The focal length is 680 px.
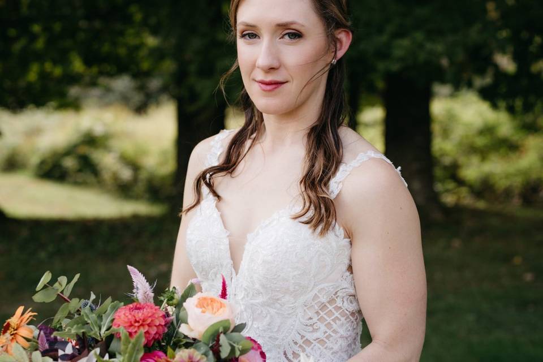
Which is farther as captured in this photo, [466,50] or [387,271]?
[466,50]

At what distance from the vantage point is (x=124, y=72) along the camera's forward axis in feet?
40.5

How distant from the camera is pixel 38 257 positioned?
961cm

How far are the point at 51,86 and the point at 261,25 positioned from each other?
10619mm

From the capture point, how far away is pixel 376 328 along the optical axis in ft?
7.34

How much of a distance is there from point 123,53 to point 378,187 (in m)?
10.6

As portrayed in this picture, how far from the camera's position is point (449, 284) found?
836 cm

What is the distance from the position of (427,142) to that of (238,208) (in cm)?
891

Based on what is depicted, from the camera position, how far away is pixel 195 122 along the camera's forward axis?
440 inches

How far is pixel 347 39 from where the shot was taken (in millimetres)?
2498

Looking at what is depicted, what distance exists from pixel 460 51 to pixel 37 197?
10.9m

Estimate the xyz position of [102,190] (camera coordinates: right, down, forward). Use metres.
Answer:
(-4.30, 0.24, 17.27)

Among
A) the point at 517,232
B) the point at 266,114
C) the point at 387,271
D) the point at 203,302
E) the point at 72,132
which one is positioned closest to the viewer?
the point at 203,302

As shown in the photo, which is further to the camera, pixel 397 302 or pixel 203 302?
pixel 397 302

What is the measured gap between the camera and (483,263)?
9234 mm

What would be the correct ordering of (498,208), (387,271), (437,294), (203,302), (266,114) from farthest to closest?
1. (498,208)
2. (437,294)
3. (266,114)
4. (387,271)
5. (203,302)

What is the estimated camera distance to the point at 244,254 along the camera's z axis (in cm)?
244

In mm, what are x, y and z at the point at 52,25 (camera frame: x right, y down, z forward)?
(-3228, -2287, 10023)

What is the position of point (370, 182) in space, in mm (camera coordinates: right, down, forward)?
(327, 7, 2258)

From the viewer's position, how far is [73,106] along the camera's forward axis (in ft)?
45.9

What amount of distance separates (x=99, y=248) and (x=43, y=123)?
10.8 metres

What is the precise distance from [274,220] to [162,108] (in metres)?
21.5

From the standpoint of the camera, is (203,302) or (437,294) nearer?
(203,302)
